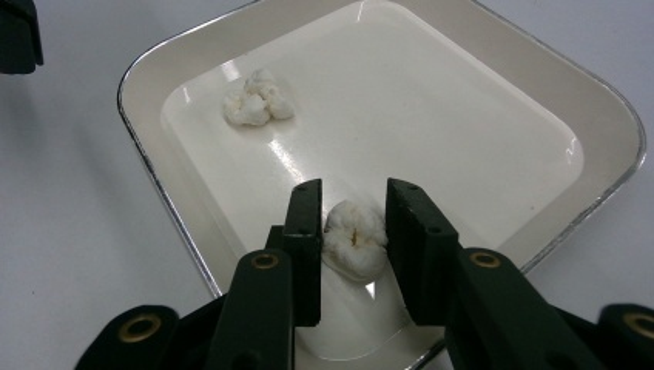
Input: Is it more than 4 inches from the camera to the shallow cream tray near (586,116)?
Output: yes
Input: Which has the larger depth value, point (582,269) or point (435,28)?
Output: point (435,28)
Input: Along the optical axis, what's the offset from point (631,205) to point (238,54)?
Output: around 1.5 inches
Input: What's the range from the camera to point (117,39)?
Output: around 6.7 inches
Input: Would you say point (353,128) lies more than 2 inches from where the camera is?
Output: yes
Input: the depth at point (468,185)?
Output: around 4.7 inches
Input: Report the point-to-point distance between point (117,39) and the shallow cream tray near (586,116).
Output: around 8.5 inches
